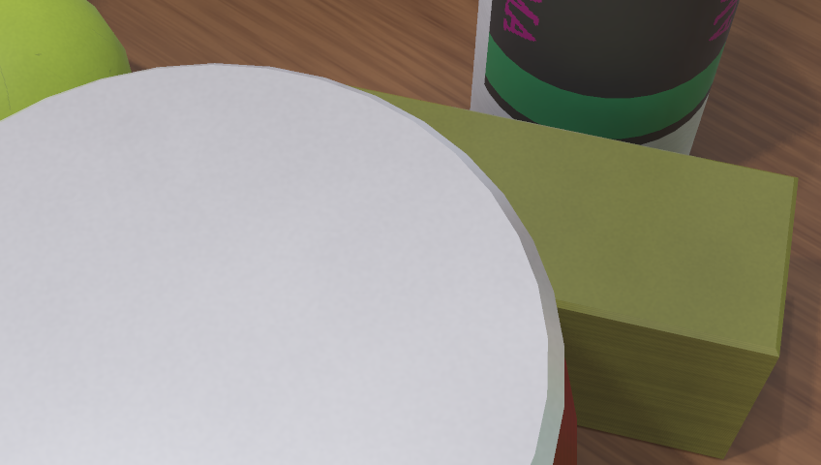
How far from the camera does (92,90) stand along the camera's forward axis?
15.3 cm

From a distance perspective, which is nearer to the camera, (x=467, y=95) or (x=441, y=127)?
(x=441, y=127)

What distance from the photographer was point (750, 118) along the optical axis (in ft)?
1.022

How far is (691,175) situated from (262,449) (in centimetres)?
13.8

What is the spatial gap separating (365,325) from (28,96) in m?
0.137

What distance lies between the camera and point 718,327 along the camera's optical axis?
226 mm

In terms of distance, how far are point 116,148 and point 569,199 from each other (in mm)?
112

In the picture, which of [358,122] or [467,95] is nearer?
[358,122]

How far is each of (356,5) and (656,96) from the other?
103 mm

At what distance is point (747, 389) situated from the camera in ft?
0.773

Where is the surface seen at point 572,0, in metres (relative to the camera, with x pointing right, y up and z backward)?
(0.030, 0.043, -0.235)

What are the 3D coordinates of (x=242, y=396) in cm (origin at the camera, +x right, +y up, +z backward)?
(-1.7, -1.7, -13.1)

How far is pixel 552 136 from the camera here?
248 mm

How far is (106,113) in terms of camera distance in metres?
0.151

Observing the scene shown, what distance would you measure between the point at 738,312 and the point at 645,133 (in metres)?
0.053

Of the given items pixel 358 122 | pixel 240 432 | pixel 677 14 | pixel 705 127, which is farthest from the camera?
pixel 705 127

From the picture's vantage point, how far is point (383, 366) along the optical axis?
0.133 m

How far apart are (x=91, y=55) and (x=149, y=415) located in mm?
145

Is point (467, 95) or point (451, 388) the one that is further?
point (467, 95)

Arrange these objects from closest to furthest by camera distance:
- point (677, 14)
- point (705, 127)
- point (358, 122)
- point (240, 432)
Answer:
point (240, 432) < point (358, 122) < point (677, 14) < point (705, 127)

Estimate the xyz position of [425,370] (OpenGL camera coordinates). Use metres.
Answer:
(0.002, -0.014, -0.133)

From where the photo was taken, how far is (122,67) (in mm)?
270

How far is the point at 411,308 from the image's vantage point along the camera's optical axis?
0.137 meters
